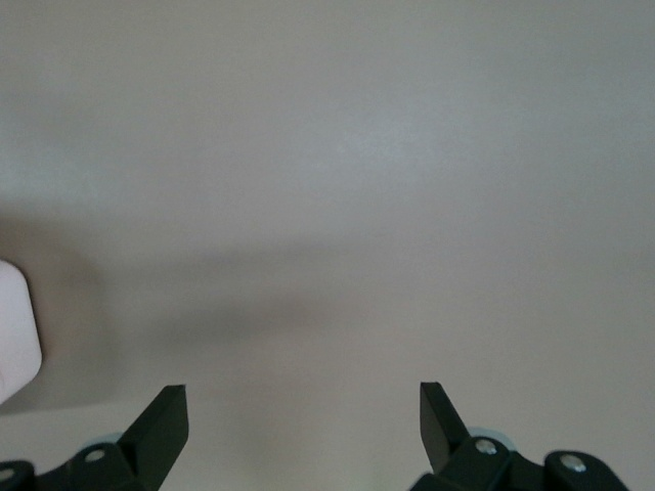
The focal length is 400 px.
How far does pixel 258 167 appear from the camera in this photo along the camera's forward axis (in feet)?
1.87

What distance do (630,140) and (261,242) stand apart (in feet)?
1.83

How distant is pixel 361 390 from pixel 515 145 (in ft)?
1.42

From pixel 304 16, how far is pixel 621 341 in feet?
2.23

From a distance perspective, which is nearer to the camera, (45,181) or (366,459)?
(45,181)

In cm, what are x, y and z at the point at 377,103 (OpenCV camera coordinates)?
(6.7, -20.3, 56.0)

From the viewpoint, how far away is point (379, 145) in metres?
0.57

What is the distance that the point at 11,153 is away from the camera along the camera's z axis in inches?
22.14

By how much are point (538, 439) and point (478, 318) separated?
0.762ft

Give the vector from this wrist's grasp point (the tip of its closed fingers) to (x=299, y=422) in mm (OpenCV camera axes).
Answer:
(-38, 220, 463)

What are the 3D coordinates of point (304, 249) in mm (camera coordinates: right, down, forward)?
(-38, 3, 588)

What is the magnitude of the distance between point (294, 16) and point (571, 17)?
385mm

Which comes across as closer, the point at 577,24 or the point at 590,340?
the point at 577,24

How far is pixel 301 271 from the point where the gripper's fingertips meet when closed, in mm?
431

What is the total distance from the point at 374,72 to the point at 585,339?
0.52 meters

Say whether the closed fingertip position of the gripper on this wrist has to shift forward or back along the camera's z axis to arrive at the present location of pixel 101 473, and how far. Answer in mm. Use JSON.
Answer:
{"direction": "back", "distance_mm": 65}

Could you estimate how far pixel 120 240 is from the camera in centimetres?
58.3

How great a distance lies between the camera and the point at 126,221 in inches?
22.80

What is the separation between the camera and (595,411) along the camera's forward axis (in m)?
0.63

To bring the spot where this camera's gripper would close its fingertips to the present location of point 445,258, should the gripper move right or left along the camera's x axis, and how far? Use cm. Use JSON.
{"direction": "right", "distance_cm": 18.4}

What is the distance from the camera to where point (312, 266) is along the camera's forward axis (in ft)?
1.94

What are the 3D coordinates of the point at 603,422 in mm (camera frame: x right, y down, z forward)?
(441, 284, 633)

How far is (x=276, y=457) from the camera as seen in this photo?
0.64 m

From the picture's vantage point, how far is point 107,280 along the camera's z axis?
0.59m

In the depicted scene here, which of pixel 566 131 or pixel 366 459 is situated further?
pixel 366 459
